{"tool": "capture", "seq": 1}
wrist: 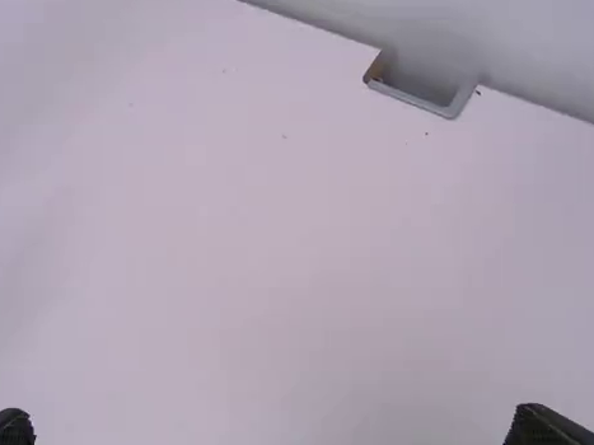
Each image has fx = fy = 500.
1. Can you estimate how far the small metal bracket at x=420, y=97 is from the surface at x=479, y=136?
Roughly 4.9 centimeters.
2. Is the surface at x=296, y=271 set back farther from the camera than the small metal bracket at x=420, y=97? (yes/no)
No.
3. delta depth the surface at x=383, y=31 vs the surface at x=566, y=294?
Roughly 10.4 centimeters.
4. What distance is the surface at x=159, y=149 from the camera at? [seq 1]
Roughly 32.3 centimeters.
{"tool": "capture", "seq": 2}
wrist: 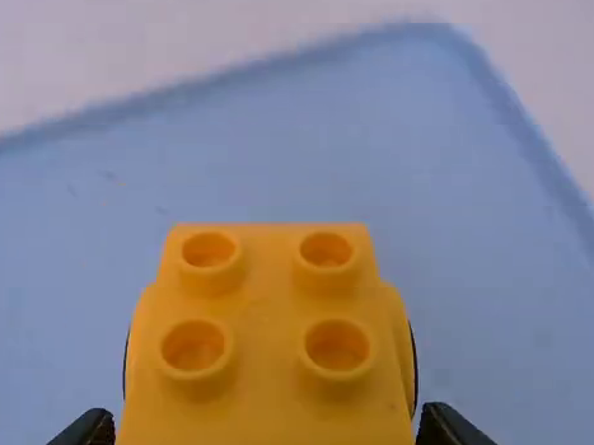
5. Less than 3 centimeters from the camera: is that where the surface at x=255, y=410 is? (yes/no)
No.
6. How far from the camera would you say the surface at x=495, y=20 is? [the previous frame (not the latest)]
Roughly 30.4 centimeters.
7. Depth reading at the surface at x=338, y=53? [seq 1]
Roughly 34.1 centimeters.
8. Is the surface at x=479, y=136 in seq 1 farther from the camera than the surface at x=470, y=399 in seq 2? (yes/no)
Yes.
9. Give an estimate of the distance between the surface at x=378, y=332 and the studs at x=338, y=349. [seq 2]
Roughly 0.7 centimeters.
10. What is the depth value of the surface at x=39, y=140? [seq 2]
Roughly 23.4 centimeters.
